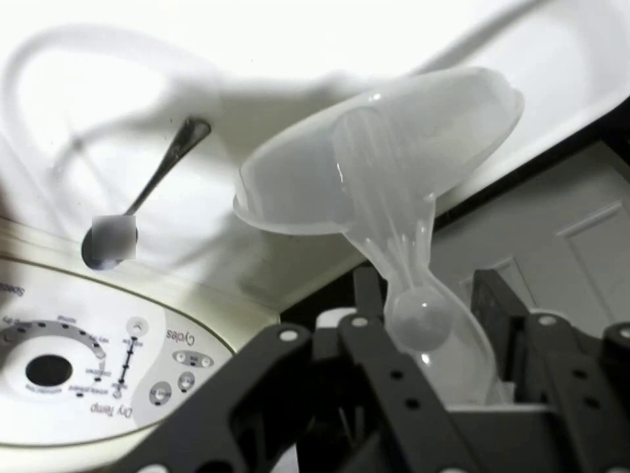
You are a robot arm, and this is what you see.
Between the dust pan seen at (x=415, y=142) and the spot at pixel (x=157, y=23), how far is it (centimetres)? Roughly 18.5 centimetres.
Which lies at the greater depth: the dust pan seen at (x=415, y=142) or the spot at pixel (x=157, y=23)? The farther one is the spot at pixel (x=157, y=23).
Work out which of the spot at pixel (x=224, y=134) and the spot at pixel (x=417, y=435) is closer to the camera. It's the spot at pixel (x=417, y=435).
